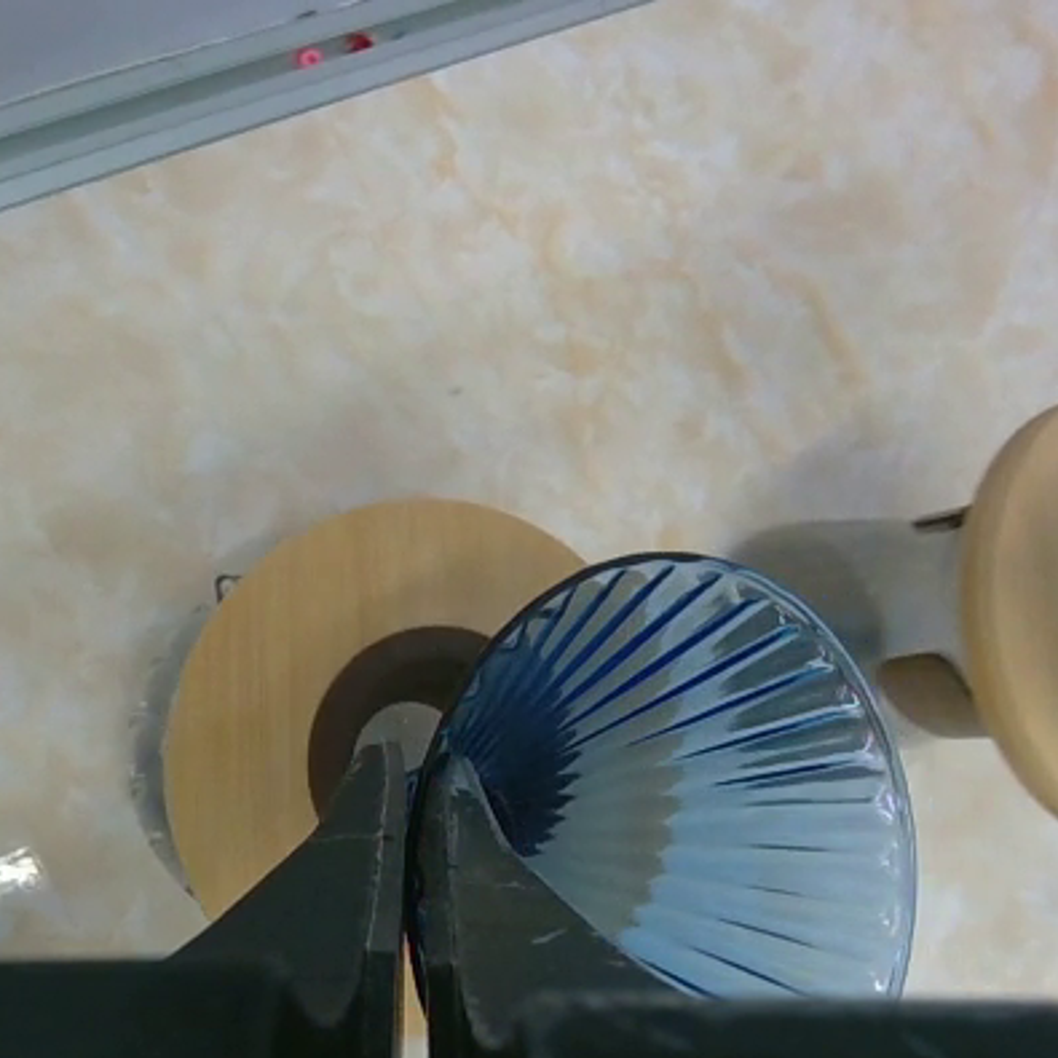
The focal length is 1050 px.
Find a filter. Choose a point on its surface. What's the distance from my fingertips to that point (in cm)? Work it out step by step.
Where the fingertips would meet: at (414, 779), depth ≈ 14.9 cm
Filter: at (676, 743), depth ≈ 17.4 cm
Ahead = object depth - fingertip depth = 17.4 - 14.9 = 2.5 cm
Right of the fingertips ≈ 4.4 cm
Down from the fingertips ≈ -0.3 cm
Straight-line distance = √(ahead² + right² + down²) = √(2.5² + 4.4² + (-0.3)²) = 5.1 cm
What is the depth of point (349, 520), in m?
0.232
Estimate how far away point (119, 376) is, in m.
0.326
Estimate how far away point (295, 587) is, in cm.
22.6
